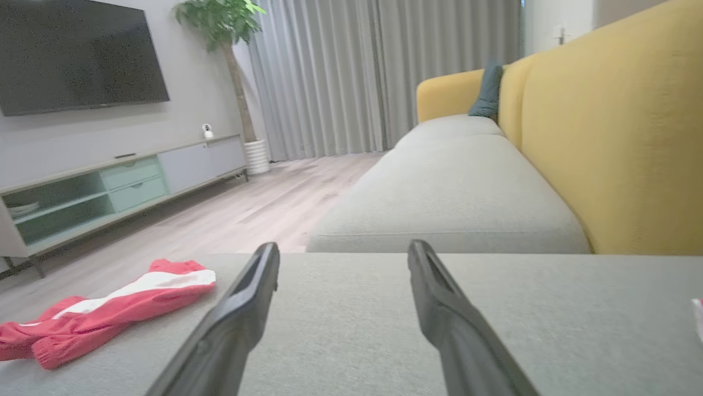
Q: Need depth of the spot at pixel (429, 62) from the camera. Measure in m. Roughly is fine. Digits only.
A: 3.5
Q: The spot at pixel (2, 14) is how far from the camera (m)? Roughly is fine. Digits only.
A: 1.7
Q: Please tell me whether the spot at pixel (124, 97) or the spot at pixel (291, 64) is farther from the camera.
A: spot at pixel (291, 64)
Q: Camera-to-spot at pixel (202, 37) range (m)? Roughly is fine. Digits only.
A: 3.3
Q: What's farther from the viewpoint: the spot at pixel (558, 166) or the spot at pixel (578, 395)?
A: spot at pixel (558, 166)
